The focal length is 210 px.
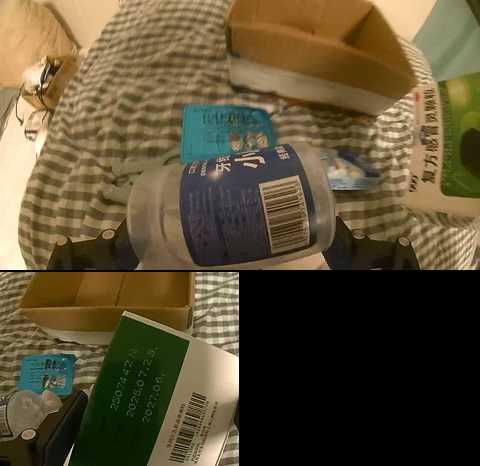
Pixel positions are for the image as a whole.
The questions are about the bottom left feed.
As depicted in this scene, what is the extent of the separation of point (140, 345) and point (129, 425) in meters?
0.039

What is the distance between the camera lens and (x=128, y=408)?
9.6cm

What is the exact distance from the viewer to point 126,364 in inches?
3.86

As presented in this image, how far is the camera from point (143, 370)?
9.8 centimetres

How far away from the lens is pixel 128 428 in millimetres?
95

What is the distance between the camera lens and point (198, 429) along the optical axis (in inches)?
3.70

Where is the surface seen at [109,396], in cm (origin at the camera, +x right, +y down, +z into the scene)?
(-0.5, 1.3, 9.6)

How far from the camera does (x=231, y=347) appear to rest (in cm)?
25.8

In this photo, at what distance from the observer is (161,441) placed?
0.307ft

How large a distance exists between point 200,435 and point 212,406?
1.7cm

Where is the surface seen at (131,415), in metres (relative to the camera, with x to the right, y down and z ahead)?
(0.005, 0.022, 0.095)

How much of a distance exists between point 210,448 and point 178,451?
1.7 centimetres

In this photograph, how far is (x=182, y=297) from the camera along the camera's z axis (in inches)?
11.94

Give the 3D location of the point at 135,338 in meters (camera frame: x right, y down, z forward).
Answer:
(0.008, -0.015, 0.100)

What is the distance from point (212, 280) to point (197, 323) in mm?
106

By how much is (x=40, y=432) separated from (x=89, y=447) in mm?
26

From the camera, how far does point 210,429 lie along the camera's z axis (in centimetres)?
9.4
